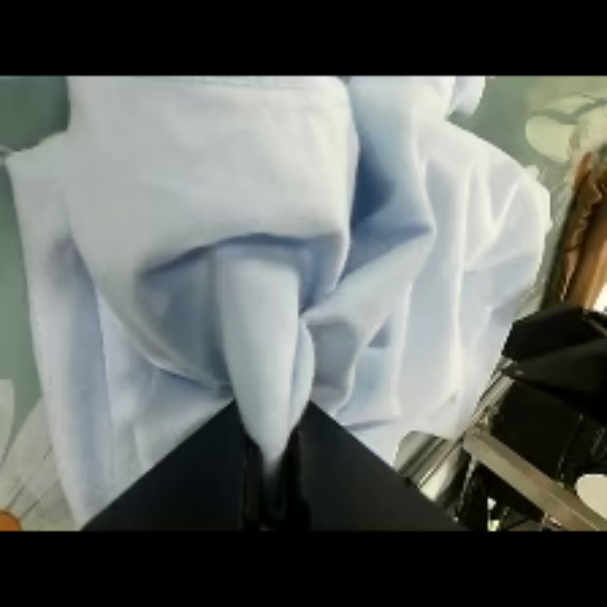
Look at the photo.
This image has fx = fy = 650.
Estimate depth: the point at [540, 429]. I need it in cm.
Depth: 57.7 centimeters.
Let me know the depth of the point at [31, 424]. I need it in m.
Close to 0.190 meters.
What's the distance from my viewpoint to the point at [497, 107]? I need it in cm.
Somewhere near 38.2 centimeters.
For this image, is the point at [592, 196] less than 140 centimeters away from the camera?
yes
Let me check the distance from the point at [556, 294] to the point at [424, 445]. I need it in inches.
I'd say 11.8 inches.
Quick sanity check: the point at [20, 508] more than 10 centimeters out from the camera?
yes
